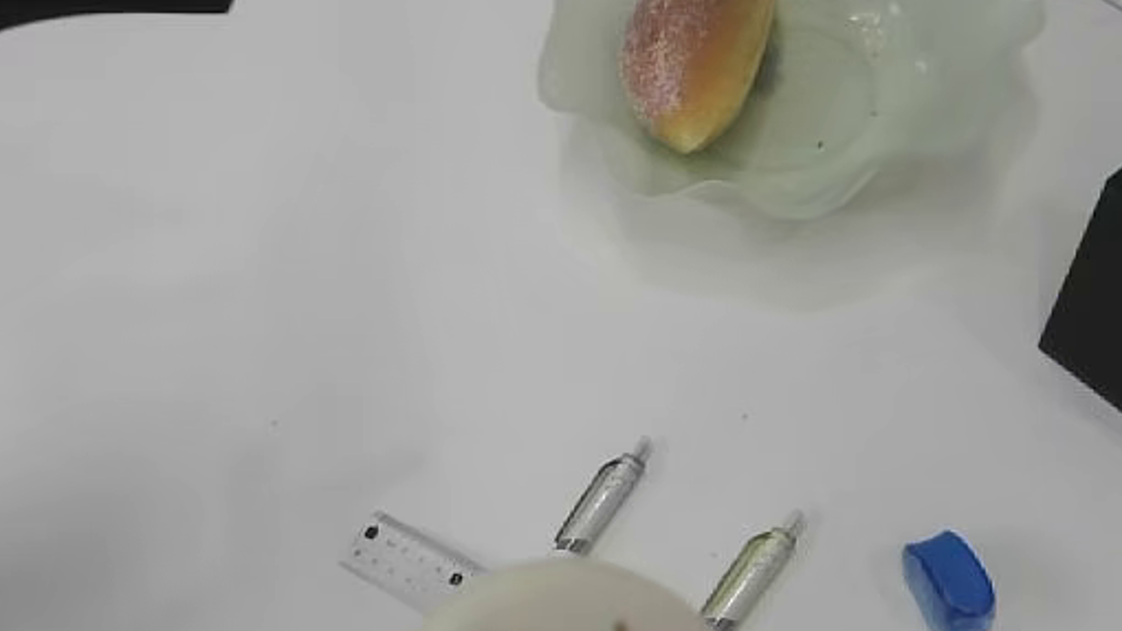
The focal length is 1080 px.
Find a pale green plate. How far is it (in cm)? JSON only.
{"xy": [892, 53], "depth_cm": 54.6}
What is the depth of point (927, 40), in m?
0.534
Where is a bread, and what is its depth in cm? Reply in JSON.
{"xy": [700, 25], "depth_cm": 52.6}
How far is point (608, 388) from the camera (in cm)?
49.7
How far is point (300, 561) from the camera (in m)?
0.492
